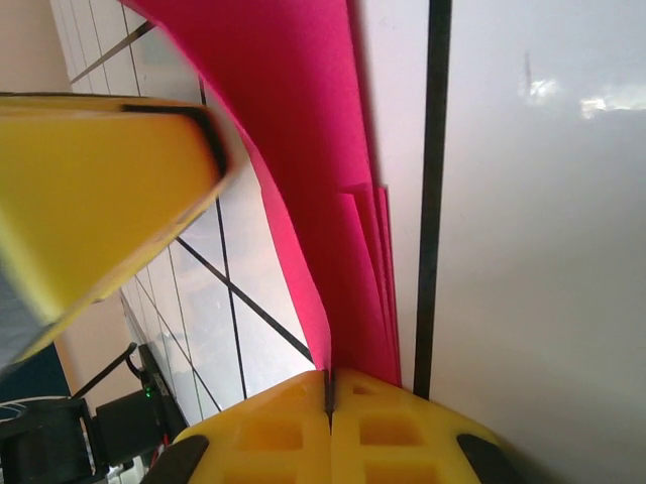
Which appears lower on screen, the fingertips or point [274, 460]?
point [274, 460]
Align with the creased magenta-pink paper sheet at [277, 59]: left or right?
left
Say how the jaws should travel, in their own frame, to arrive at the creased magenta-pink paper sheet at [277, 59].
1.1 centimeters to the left, then 7.0 centimeters up, then 1.6 centimeters forward
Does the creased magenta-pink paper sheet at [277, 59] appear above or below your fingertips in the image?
above
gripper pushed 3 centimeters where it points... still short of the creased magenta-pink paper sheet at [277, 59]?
no
